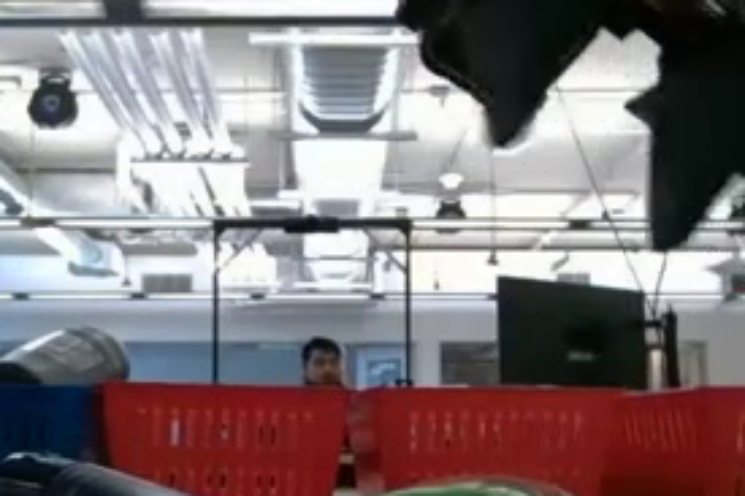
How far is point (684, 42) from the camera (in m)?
0.260
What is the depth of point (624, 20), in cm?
27.6
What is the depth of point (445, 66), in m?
0.302
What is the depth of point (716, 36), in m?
0.249
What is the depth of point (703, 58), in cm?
24.7
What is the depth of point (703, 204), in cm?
21.3
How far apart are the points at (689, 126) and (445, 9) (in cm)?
9.4
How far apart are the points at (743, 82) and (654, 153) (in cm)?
2.7
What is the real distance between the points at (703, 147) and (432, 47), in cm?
10.8
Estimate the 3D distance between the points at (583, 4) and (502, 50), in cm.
10.1
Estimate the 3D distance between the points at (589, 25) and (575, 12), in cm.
0.7
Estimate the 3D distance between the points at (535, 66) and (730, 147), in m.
0.058
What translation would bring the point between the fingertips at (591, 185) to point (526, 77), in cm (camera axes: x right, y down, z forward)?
-1.9, -2.1, -1.5
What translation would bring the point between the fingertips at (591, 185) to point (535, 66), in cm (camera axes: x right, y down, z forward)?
-1.7, -2.4, -1.3
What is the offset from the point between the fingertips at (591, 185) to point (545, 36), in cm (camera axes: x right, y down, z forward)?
-1.4, -3.0, -1.3
